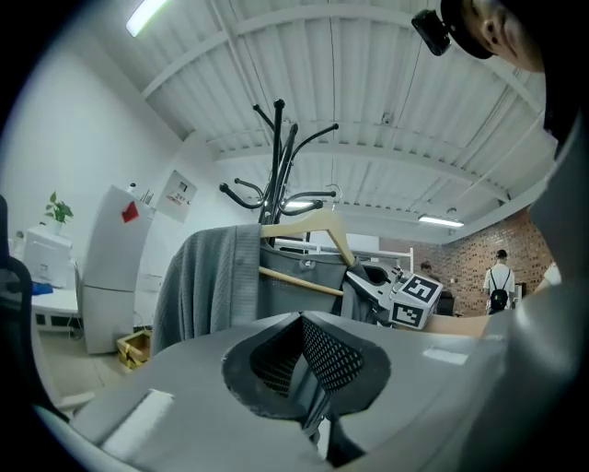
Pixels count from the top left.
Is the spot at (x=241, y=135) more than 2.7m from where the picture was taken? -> no
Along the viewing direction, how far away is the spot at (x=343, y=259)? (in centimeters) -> 29.2cm
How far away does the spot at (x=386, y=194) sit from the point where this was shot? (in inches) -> 89.7in
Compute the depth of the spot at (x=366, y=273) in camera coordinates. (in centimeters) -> 30.5cm
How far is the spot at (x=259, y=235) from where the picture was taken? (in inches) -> 8.2in
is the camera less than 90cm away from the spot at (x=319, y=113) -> no
